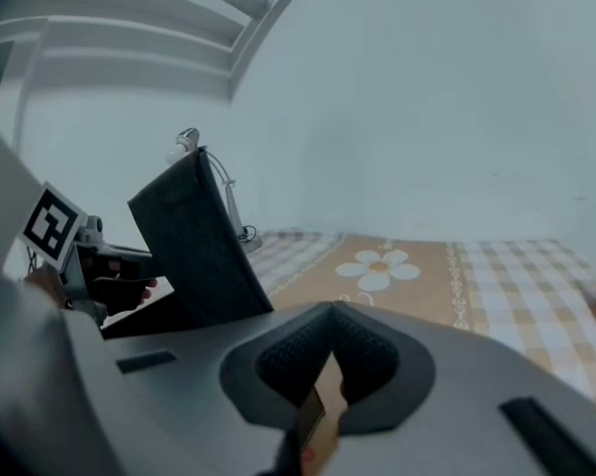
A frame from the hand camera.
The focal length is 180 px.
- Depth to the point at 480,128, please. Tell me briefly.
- From the lens, the point at 480,128 is about 0.235 m away.
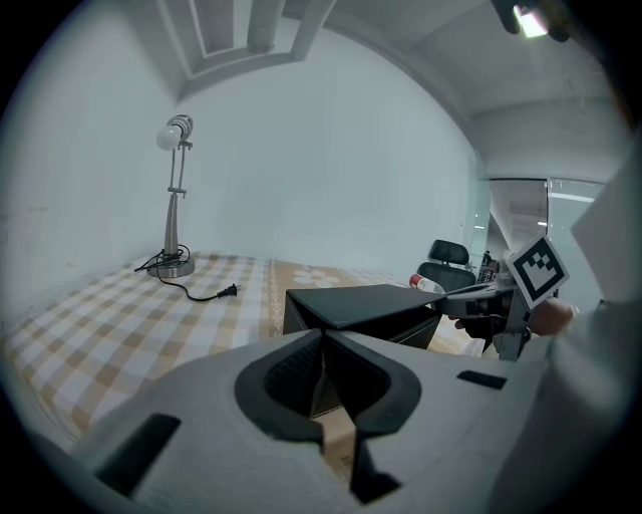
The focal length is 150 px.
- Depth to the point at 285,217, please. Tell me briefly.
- From the lens, the point at 285,217 is about 0.644 m away.
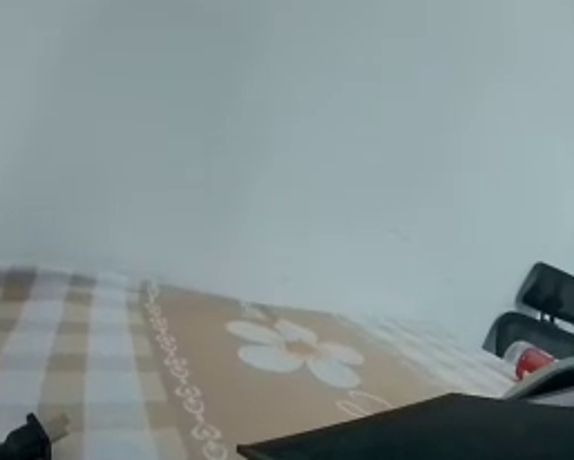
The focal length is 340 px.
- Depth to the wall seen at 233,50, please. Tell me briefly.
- From the lens, the wall seen at 233,50 is about 0.473 m away.
